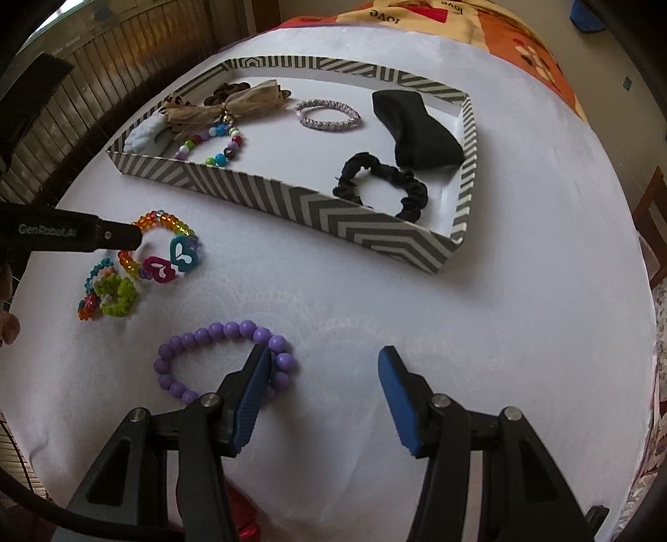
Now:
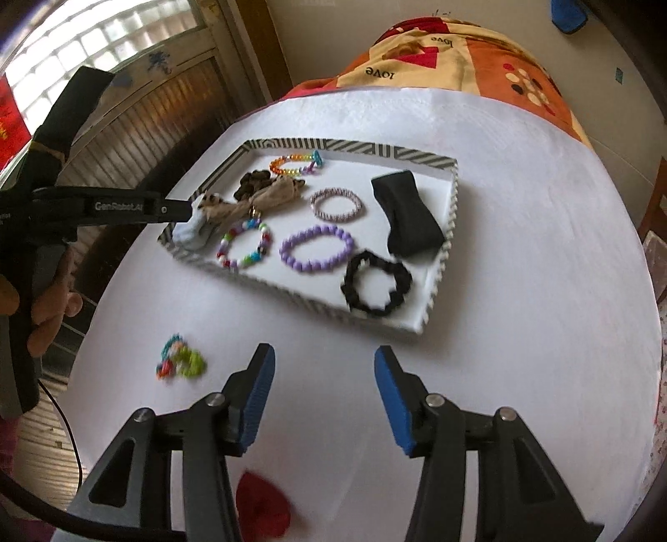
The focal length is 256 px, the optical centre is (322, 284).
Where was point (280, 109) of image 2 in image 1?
[269, 37]
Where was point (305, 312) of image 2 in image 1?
[282, 222]
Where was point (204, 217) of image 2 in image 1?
[164, 119]
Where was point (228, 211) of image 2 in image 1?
[194, 114]
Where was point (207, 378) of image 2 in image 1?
[138, 315]
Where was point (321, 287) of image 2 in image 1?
hidden
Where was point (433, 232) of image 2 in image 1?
[451, 144]
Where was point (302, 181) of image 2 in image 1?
[288, 92]
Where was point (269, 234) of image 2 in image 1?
[241, 138]
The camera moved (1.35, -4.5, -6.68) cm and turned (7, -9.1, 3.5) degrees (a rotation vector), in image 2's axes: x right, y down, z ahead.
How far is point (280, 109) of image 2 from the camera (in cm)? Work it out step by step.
Same point in image 1: (269, 37)
Lens distortion: too large to triangulate
Estimated depth ≈ 39.8 cm
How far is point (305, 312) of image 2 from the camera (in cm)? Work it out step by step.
Same point in image 1: (282, 222)
Lens distortion: small
With the camera's turn undone = (282, 222) rotated by (-7, 9.1, -3.5) degrees = (321, 256)
Parallax in y = 256 - 312 = -56 px
Pixels from centre = 256 - 284 = -28 px
Depth = (focal length × move down - pixels from centre × move ahead) / parallax = (256 × (-4.5) - (-28) × (-6.68)) / (-56) = (-1152 - 187.04) / (-56) = -1339.04 / (-56) = 23.9 cm
